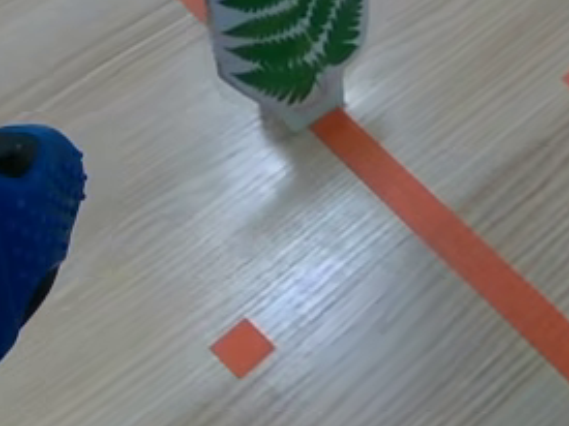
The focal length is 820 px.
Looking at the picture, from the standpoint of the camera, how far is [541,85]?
404 mm

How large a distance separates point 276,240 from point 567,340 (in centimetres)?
13.2

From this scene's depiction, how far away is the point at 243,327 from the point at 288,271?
0.032 m

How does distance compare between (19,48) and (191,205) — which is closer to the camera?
(191,205)

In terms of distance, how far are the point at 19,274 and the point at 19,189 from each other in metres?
0.011

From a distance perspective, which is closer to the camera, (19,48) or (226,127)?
(226,127)

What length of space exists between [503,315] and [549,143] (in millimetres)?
93

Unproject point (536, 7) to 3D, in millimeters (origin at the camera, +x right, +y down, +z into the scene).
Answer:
(138, -112, 431)

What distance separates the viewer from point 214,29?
0.332 meters

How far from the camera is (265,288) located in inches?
14.28

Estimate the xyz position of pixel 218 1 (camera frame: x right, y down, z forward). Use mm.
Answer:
(-27, -87, 326)

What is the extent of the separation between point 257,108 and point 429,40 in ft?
0.327

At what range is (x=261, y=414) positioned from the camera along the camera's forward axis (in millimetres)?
336

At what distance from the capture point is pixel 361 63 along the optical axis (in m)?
0.421

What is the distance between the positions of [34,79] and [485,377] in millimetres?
275

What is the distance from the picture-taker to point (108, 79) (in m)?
0.431

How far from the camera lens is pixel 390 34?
0.429 metres

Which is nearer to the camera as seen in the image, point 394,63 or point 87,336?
point 87,336

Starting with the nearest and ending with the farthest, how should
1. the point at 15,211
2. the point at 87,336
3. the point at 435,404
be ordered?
the point at 15,211, the point at 435,404, the point at 87,336

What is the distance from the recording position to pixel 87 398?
0.346 m

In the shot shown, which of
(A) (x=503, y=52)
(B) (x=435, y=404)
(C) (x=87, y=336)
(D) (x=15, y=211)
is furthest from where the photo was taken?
(A) (x=503, y=52)

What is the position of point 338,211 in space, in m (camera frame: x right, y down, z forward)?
(0.025, -0.001, 0.379)

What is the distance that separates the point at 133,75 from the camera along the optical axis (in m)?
0.430
